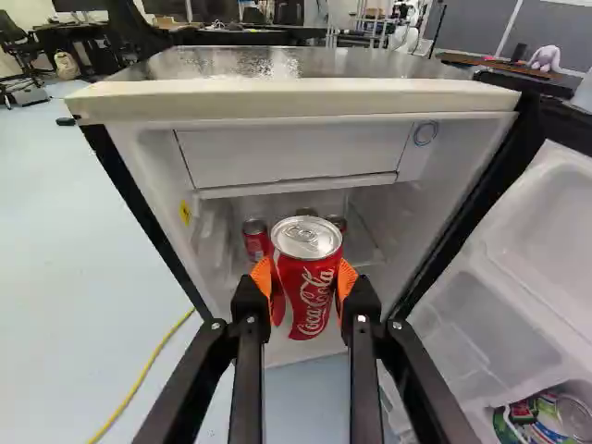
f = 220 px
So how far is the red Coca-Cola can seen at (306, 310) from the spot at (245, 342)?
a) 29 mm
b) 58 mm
b
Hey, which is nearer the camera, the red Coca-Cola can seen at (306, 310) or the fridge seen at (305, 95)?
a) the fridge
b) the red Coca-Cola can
b
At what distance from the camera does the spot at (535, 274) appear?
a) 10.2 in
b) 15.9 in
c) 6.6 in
a
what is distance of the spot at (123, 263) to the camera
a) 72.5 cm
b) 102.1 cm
b
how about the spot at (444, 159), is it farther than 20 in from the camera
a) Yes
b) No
b
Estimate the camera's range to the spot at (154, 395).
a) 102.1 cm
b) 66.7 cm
b
